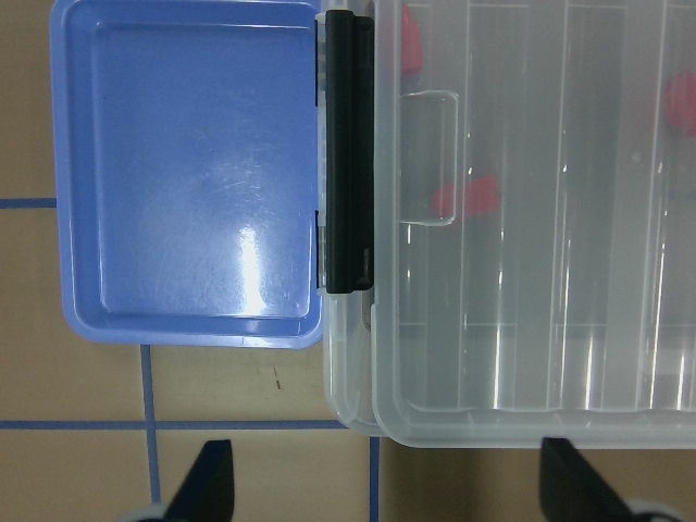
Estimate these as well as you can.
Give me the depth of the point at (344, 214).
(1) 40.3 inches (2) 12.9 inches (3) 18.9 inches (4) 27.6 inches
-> (2) 12.9 inches
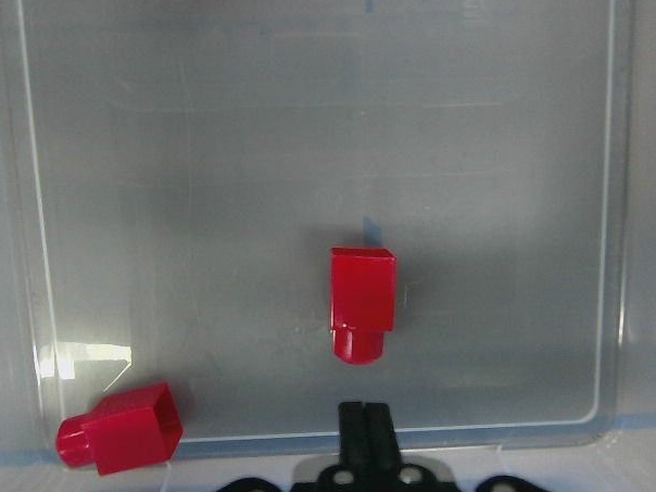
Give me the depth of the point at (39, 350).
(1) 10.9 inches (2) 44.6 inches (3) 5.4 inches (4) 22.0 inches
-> (1) 10.9 inches
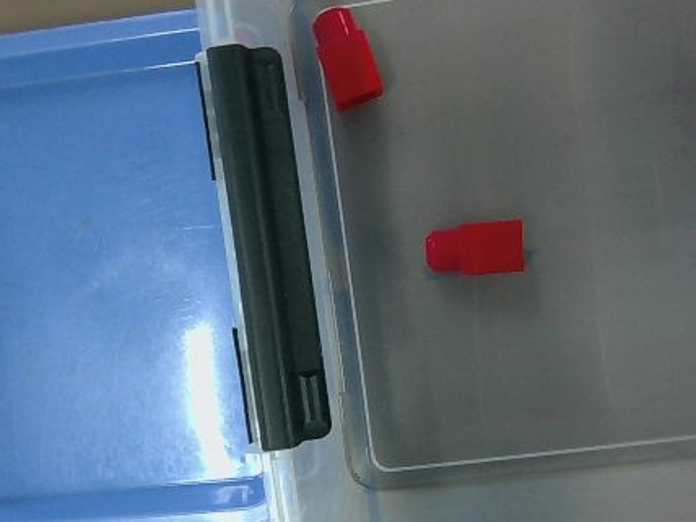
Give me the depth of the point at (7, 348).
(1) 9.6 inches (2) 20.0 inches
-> (2) 20.0 inches
